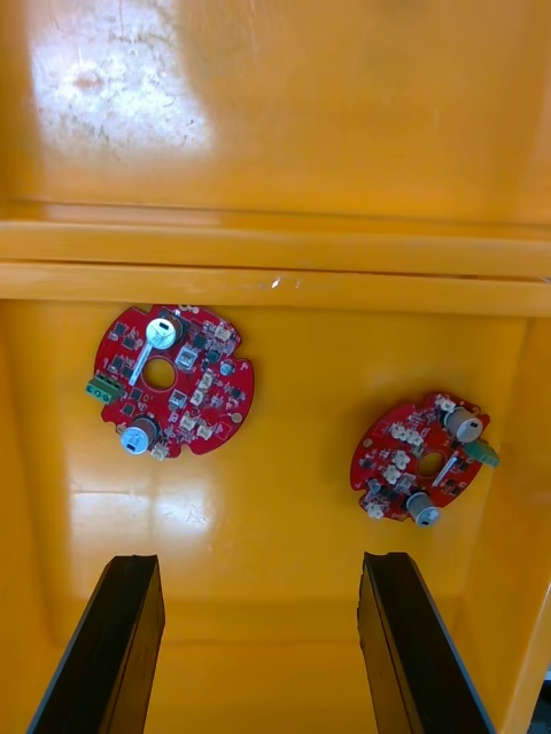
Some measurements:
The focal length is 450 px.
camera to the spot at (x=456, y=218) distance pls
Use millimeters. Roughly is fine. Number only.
241

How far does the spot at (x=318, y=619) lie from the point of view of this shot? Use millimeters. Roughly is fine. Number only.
331

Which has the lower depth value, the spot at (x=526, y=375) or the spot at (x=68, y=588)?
spot at (x=526, y=375)

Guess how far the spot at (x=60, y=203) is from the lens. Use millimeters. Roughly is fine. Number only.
229

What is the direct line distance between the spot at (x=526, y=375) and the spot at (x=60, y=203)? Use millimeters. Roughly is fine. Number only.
277

